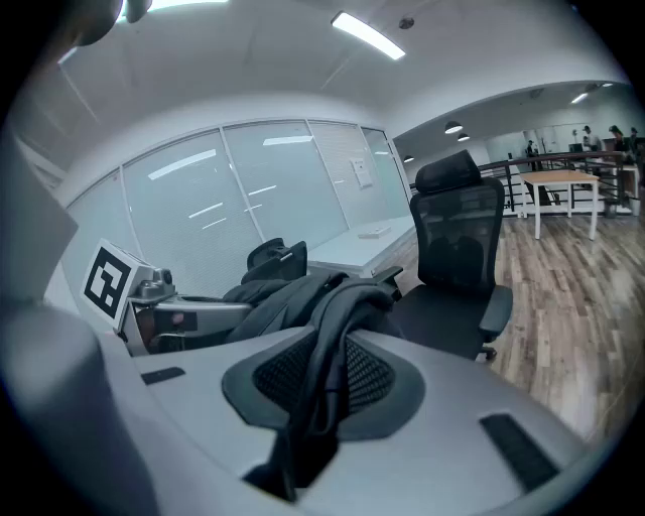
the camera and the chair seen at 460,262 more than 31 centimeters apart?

Yep

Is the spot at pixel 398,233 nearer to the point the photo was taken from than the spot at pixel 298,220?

Yep

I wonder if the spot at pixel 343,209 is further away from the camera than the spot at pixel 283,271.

Yep

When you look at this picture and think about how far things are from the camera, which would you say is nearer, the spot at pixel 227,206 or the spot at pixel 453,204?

spot at pixel 453,204

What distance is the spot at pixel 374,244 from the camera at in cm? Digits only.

101.2

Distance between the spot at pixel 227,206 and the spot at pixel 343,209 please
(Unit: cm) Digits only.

135.7

